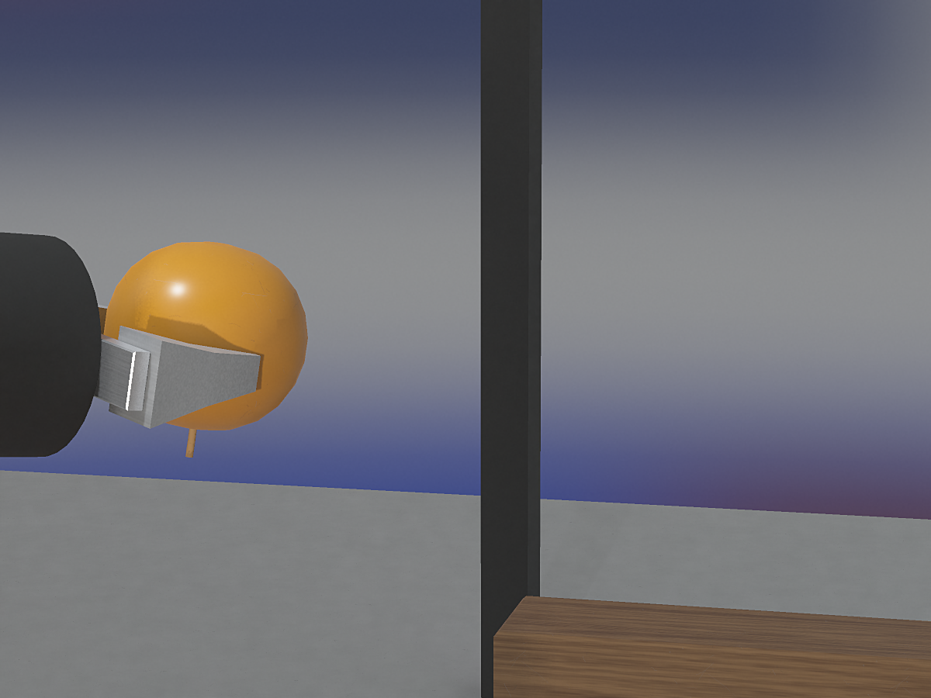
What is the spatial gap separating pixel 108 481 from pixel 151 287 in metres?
4.47

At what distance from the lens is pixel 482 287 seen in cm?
348.7

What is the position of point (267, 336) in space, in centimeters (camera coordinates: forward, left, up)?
(71.9, 6.2, 0.4)

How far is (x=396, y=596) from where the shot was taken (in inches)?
164.87

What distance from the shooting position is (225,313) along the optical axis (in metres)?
0.71

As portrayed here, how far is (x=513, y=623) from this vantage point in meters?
1.99

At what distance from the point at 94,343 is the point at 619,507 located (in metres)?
4.22

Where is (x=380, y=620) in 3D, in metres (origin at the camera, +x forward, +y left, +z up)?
(4.034, 0.150, -0.479)

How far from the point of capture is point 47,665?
12.383ft

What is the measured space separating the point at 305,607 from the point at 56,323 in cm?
348.0

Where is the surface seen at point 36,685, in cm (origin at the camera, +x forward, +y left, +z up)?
(367.3, 69.1, -54.1)

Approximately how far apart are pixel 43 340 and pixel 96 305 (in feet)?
0.07

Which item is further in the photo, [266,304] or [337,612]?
[337,612]

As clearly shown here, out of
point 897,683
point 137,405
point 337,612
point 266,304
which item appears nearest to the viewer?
point 137,405

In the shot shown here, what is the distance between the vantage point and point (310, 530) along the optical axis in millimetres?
4676

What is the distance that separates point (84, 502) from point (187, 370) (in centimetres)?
431.8

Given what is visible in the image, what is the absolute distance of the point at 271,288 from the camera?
726 millimetres

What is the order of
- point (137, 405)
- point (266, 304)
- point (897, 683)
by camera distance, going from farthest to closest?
point (897, 683) → point (266, 304) → point (137, 405)

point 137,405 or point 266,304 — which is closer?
point 137,405

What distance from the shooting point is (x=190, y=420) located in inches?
28.58

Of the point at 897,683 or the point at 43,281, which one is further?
the point at 897,683

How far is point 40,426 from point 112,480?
4.51 meters

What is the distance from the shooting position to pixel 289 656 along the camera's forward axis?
3.82 metres
